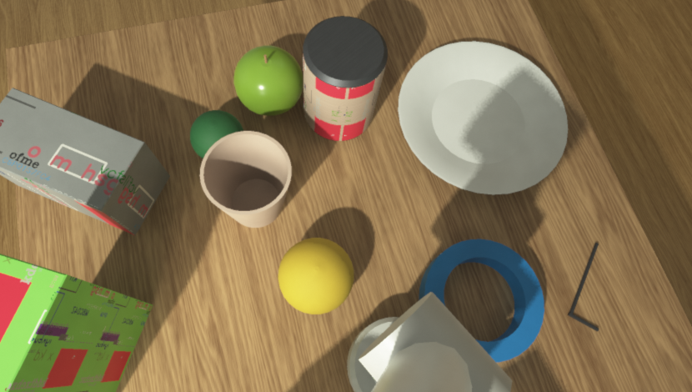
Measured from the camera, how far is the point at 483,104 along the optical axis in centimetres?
51.6

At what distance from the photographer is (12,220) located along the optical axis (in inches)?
49.36

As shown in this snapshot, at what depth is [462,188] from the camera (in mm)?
463

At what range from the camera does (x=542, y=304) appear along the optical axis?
0.42 meters

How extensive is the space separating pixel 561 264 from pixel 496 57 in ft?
0.78

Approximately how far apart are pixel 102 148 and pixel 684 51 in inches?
75.35

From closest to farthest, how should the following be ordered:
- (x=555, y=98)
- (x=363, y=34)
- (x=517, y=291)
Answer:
(x=363, y=34), (x=517, y=291), (x=555, y=98)

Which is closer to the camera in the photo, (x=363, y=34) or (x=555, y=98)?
(x=363, y=34)

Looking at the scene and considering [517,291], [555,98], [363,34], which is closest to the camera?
[363,34]

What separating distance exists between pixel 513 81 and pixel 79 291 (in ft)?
1.52

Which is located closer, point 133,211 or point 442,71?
point 133,211

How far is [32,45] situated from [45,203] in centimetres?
18.6

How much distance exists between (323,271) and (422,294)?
10.8 centimetres

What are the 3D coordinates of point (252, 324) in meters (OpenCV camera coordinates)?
(-0.086, 0.118, 0.423)

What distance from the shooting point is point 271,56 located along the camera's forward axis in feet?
1.46

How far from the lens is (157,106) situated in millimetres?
489

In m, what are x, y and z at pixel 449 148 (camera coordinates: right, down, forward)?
(0.111, -0.050, 0.494)

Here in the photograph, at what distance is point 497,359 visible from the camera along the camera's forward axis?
406 millimetres

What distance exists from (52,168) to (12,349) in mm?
170

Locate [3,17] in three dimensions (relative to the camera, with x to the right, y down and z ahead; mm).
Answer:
(-1081, -565, 1463)

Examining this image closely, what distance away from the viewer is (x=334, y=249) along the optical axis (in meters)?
0.39

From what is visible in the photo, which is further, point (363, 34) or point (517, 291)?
point (517, 291)

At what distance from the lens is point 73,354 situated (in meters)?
0.31
